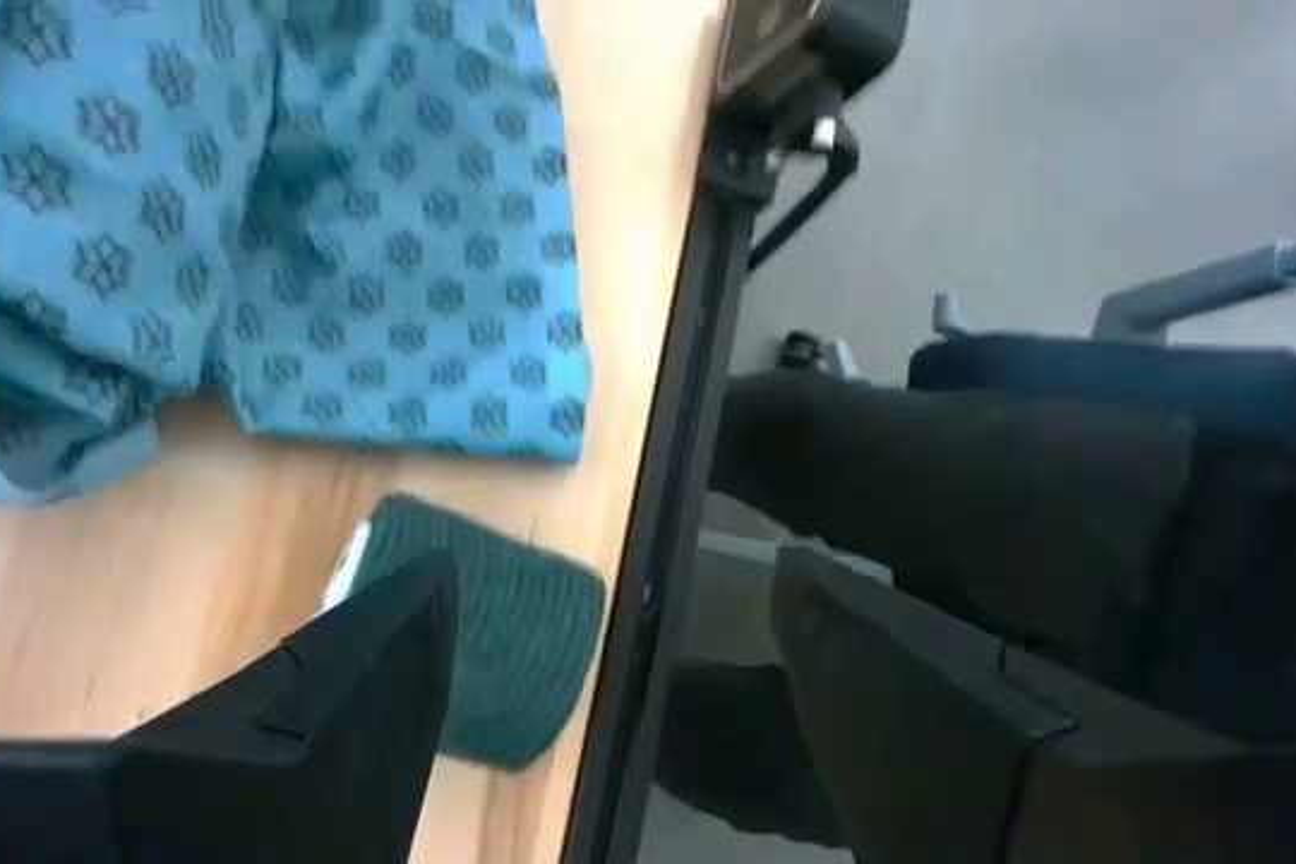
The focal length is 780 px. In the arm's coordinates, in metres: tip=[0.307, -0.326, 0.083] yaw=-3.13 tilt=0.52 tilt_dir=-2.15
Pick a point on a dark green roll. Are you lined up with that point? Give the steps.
Dark green roll: pixel (476, 654)
Going straight down, the gripper lands at: (517, 550)
Offset right in the image: about -0.010 m
Offset up in the image: about -0.020 m
Image right, in the arm's axes = (cos(yaw), sin(yaw)) = (cos(-3.13), sin(-3.13)) = (-1.000, -0.012)
Image up, in the arm's axes = (-sin(yaw), cos(yaw)) = (0.012, -1.000)
Move = offset right * image right + offset up * image up = -0.010 * (-1.000, -0.012) + (-0.020) * (0.012, -1.000) = (0.010, 0.020) m
New position = tip + move = (0.307, -0.326) + (0.010, 0.020) = (0.317, -0.306) m
Length of the move = sqrt(0.010^2 + 0.020^2) = 0.022 m
Lined up (within 0.02 m)? 0.022 >= 0.02, so no
